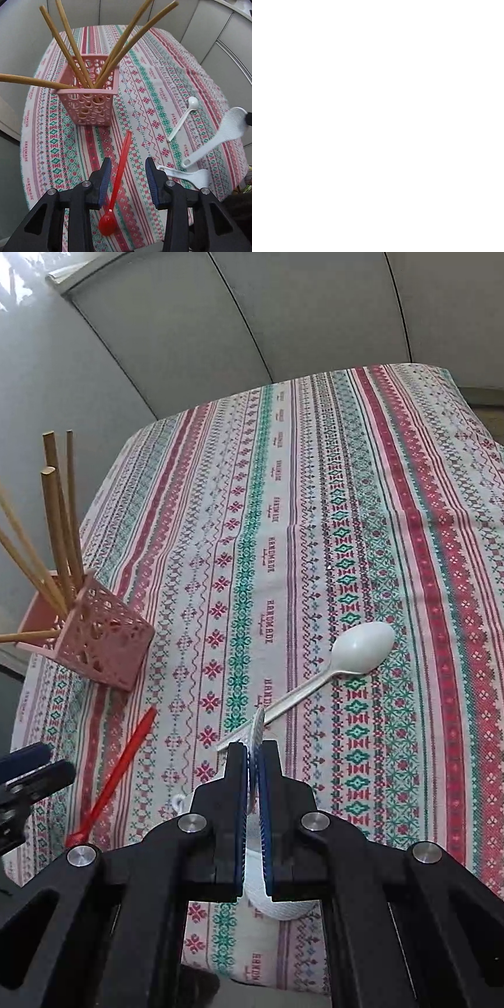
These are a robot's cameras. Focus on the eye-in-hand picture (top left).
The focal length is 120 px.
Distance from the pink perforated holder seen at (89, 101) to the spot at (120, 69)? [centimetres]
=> 18.1 centimetres
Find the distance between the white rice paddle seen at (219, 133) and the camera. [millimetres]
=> 141 millimetres
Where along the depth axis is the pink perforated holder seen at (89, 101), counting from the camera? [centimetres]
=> 14.3 centimetres
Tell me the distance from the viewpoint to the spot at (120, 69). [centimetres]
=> 28.1 centimetres
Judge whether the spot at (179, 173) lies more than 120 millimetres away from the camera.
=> Yes
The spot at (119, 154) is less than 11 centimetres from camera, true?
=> No
